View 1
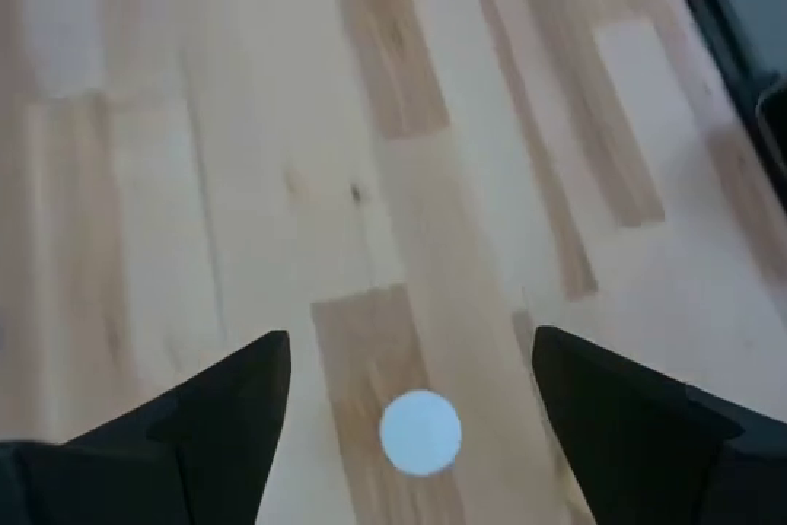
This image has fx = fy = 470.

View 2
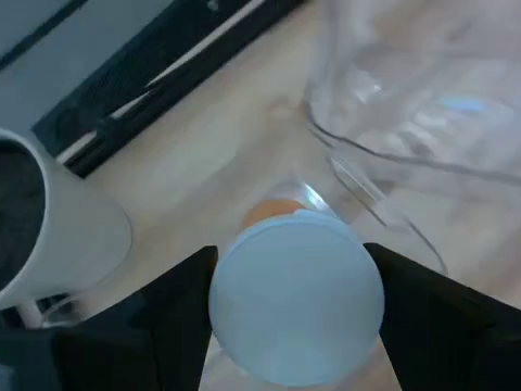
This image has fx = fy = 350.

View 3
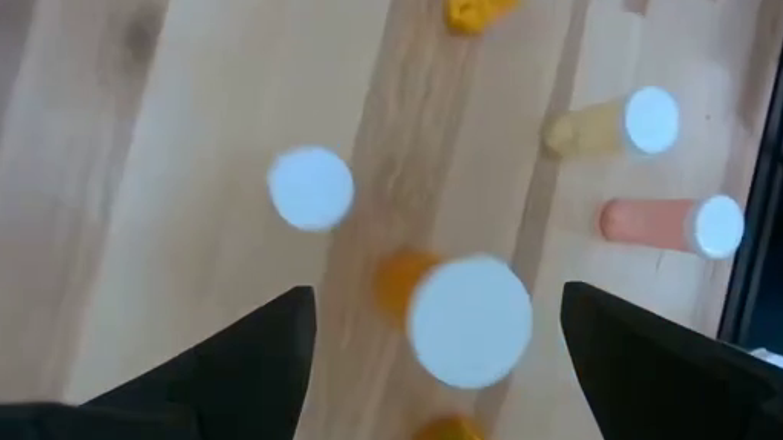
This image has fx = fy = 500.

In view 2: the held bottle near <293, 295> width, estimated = 4.3 centimetres
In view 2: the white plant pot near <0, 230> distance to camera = 24.2 centimetres
